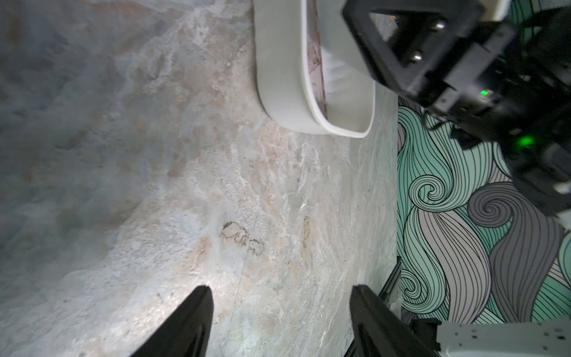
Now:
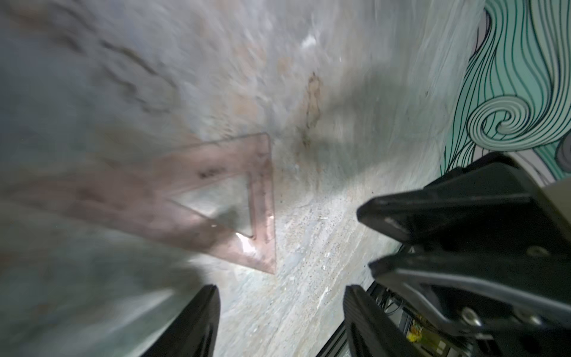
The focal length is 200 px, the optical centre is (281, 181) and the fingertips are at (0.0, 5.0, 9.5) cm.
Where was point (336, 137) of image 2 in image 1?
[318, 237]
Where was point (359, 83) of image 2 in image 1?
[326, 208]
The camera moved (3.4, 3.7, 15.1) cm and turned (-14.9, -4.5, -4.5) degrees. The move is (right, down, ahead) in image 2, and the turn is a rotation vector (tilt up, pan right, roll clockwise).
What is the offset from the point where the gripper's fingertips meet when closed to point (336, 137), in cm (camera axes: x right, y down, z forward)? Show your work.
Same point in image 1: (318, 237)
Lens distortion: small, but non-square pixels can throw off triangulation
Depth by eye ≈ 15.2 cm
Right of the camera = (x - centre x) × depth / focal length = (336 - 281) × 15.2 / 200 = 4.2 cm
Down from the camera = (y - centre y) × depth / focal length = (137 - 181) × 15.2 / 200 = -3.3 cm
From the fingertips = (right, down, depth) - fingertips = (4.2, -3.3, 15.2) - (0.0, 5.0, 9.5) = (4.2, -8.3, 5.7) cm
If I closed now, would that point be between the fingertips? no
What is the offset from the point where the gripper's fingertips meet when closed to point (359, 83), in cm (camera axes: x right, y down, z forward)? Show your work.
Same point in image 1: (326, 208)
Lens distortion: small, but non-square pixels can throw off triangulation
Depth by eye ≈ 15.7 cm
Right of the camera ≈ 6.2 cm
Down from the camera ≈ -7.3 cm
From the fingertips = (right, down, depth) - fingertips = (6.2, -7.3, 15.7) - (0.0, 5.0, 9.5) = (6.2, -12.3, 6.2) cm
If I closed now, would that point be between the fingertips? no
